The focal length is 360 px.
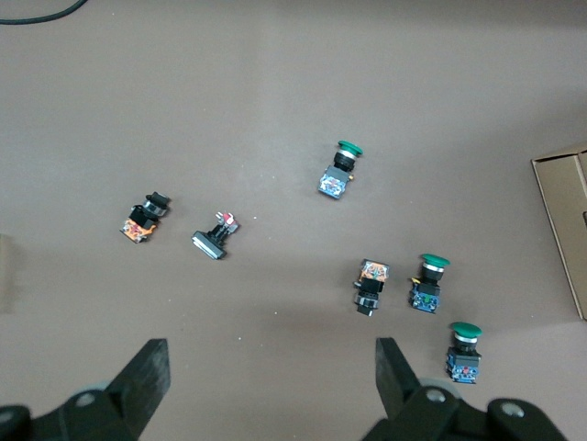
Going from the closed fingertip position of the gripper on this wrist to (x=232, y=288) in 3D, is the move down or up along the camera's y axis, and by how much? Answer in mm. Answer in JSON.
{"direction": "down", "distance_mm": 41}

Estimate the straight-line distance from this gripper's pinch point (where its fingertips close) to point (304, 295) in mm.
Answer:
370

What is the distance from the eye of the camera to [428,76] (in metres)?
0.515

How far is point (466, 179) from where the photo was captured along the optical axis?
515 mm

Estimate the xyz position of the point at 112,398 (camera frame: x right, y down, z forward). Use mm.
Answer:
(-59, 57, 113)

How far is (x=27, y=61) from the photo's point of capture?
54.5cm

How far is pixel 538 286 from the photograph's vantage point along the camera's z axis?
51.2 centimetres

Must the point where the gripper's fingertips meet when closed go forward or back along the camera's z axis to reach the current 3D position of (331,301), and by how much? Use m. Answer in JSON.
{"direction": "forward", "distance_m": 0.364}

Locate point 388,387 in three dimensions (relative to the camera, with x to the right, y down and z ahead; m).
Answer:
(0.034, 0.060, 0.129)

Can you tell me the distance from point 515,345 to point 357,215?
0.301 metres

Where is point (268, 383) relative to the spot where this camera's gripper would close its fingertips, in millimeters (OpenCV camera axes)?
(-31, 185, 372)

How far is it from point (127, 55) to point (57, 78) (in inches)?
4.55

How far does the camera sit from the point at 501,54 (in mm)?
509

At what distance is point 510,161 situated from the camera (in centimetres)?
51.1

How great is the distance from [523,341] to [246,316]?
1.342ft

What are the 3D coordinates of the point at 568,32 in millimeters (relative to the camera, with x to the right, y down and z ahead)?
(389, -270, 504)

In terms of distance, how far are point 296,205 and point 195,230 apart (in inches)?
6.17

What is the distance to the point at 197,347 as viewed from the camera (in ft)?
1.772

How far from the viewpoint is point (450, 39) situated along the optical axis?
20.17 inches

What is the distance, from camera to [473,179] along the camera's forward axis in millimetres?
514

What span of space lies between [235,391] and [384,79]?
0.518 m

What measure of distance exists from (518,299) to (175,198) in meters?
0.529
